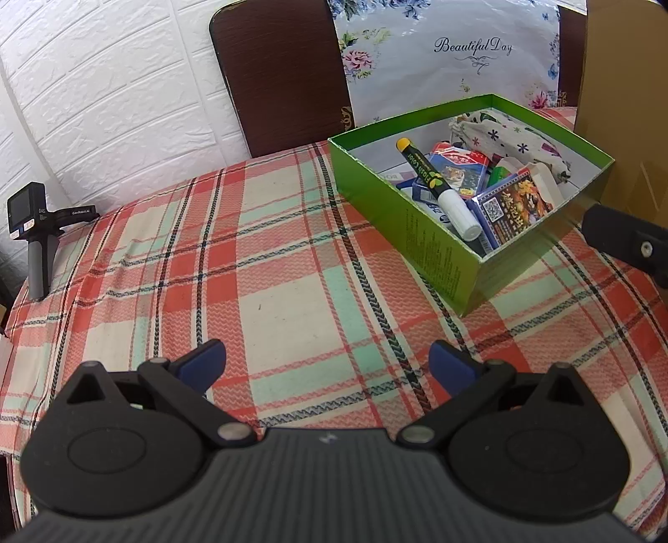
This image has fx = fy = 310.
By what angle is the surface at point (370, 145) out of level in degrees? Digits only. 89
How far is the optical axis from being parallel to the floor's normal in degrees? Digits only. 42
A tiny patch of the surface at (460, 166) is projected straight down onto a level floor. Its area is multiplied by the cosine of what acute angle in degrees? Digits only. 2
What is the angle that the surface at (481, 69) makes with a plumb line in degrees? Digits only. 1
